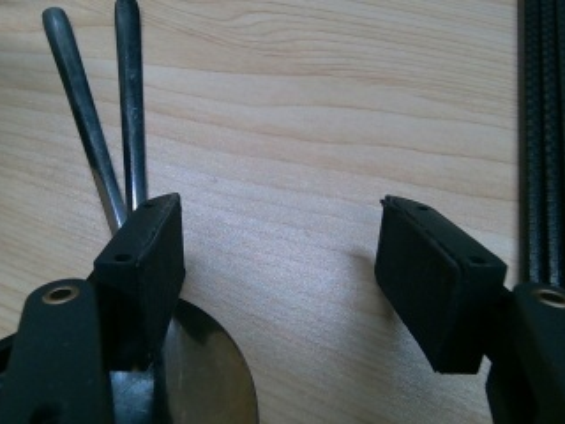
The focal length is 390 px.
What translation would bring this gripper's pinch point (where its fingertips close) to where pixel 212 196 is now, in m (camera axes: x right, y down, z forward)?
(-0.021, -0.011, 0.005)

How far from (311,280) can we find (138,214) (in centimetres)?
5.1

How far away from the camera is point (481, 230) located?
12.0cm

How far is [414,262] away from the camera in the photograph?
80 millimetres

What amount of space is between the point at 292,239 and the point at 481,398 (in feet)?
0.198

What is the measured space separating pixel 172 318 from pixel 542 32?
182 mm

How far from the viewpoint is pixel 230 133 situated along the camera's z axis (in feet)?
0.429

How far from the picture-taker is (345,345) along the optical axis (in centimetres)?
10.0

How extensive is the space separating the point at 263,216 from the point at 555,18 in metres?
0.154

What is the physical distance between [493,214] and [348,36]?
0.091m

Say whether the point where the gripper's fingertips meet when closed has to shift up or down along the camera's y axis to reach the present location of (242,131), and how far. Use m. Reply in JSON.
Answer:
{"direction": "up", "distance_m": 0.034}

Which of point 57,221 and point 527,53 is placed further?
point 527,53

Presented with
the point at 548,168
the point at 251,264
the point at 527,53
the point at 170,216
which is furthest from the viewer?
the point at 527,53

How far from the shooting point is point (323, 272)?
0.109m

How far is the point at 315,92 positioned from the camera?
14.3 centimetres

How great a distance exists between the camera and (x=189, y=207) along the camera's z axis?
11.5 cm

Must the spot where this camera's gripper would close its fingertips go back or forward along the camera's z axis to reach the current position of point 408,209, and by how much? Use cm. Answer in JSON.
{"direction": "back", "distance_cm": 2.7}

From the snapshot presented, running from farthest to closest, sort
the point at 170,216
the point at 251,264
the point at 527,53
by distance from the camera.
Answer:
the point at 527,53
the point at 251,264
the point at 170,216

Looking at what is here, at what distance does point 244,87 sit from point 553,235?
0.110m

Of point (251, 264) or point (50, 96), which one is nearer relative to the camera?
point (251, 264)

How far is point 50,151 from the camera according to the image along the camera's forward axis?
0.121 meters

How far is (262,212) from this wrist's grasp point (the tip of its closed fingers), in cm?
0.9

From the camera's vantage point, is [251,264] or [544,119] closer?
[251,264]

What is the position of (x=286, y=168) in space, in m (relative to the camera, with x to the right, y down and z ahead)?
(0.001, -0.014, 0.125)

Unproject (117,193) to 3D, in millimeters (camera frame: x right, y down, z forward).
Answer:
(-51, -6, 114)

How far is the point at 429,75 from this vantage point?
0.501ft

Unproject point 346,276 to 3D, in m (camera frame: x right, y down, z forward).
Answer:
(0.018, 0.018, 0.109)
